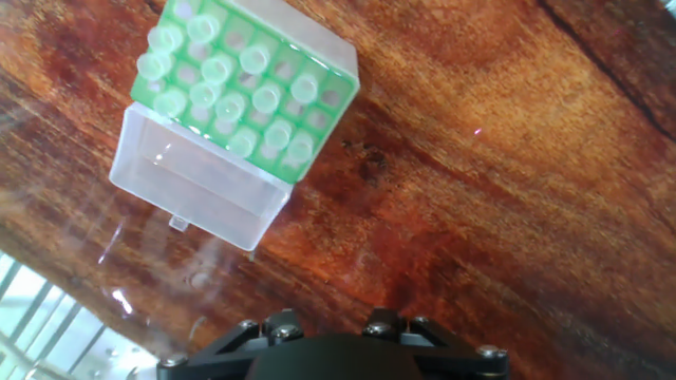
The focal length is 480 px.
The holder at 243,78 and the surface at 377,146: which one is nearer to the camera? The holder at 243,78.
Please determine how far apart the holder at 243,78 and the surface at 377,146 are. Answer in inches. 7.4 inches.
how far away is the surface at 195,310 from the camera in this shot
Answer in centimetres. 54.7 centimetres.
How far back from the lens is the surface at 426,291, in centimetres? 52.2 centimetres.
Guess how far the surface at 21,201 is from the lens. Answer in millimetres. 498 millimetres.
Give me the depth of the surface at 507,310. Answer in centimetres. 52.7 centimetres.
